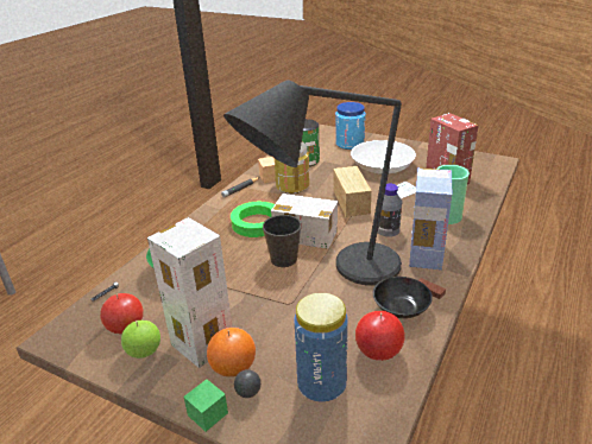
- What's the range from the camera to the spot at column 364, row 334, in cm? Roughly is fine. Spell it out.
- eighty-one centimetres
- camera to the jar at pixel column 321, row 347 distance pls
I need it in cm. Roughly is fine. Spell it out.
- seventy-one centimetres
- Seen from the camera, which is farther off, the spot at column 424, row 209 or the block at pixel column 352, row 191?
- the block at pixel column 352, row 191
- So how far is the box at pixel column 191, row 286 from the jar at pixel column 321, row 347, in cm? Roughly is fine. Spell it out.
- twenty centimetres
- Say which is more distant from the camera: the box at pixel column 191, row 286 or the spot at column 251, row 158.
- the spot at column 251, row 158
